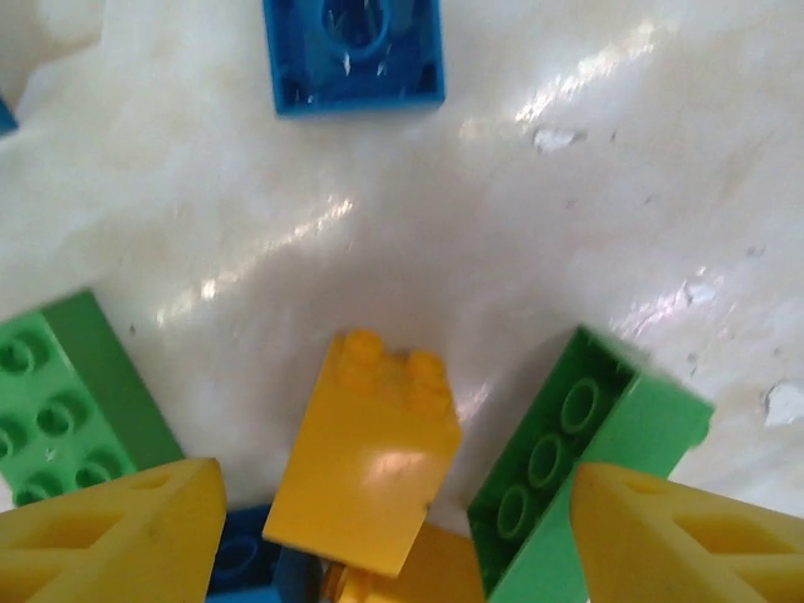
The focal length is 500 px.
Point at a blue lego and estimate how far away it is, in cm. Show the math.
Pixel: (344, 55)
Edge pixels: (270, 59), (442, 46)
Size in pixels = sqrt((442 - 270)**2 + (59 - 46)**2) = 172 px
Physical size ~ 3.1 cm
Depth = focal length * physical size / size in pixels = 500 * 3.1 / 172 = 9.0 cm
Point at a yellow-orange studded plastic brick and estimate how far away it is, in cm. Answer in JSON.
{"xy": [378, 440], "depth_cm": 10.0}
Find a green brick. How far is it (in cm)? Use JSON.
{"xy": [604, 407], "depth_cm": 10.7}
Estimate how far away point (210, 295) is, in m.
0.12
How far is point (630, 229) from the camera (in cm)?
12.0
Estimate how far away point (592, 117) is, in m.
0.11
